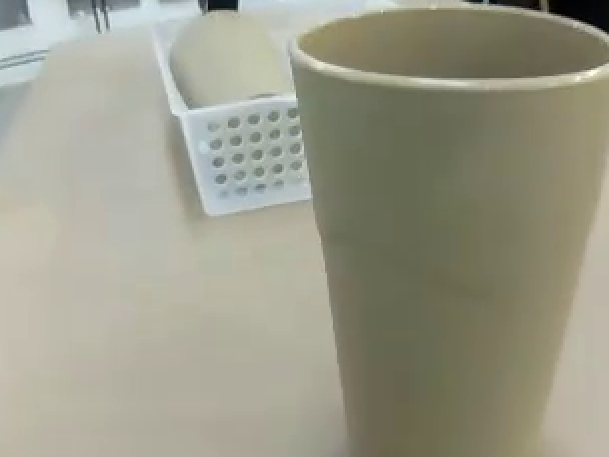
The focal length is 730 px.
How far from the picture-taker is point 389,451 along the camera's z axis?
0.217 m

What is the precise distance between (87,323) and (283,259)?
0.112 m

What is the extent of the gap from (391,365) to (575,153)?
7.7 cm

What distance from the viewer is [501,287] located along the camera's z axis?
172mm

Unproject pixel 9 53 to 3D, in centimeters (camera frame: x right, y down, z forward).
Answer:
(-168.3, -105.0, 389.3)

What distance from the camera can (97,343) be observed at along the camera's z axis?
1.129ft

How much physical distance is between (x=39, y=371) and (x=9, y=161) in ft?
1.023

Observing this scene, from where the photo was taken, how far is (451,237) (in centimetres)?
16.5

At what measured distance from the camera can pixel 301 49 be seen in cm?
19.0

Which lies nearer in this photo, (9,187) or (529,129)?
(529,129)

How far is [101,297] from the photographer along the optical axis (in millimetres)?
380

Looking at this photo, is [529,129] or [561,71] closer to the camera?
[529,129]

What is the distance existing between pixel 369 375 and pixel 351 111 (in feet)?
0.268

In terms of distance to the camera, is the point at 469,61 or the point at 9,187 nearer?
the point at 469,61

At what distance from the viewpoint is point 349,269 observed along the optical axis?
7.40 inches

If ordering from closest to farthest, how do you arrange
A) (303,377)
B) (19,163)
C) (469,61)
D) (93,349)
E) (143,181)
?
(469,61) → (303,377) → (93,349) → (143,181) → (19,163)

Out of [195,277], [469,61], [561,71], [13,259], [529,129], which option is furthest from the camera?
[13,259]

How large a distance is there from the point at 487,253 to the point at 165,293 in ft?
0.800

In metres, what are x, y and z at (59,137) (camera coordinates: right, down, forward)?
(-0.217, -0.085, 0.623)

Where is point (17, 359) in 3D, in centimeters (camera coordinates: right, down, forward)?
(-14.2, 6.2, 33.6)

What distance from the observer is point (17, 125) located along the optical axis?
0.670 meters

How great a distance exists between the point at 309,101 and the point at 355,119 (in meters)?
0.016

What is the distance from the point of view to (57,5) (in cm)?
383.0
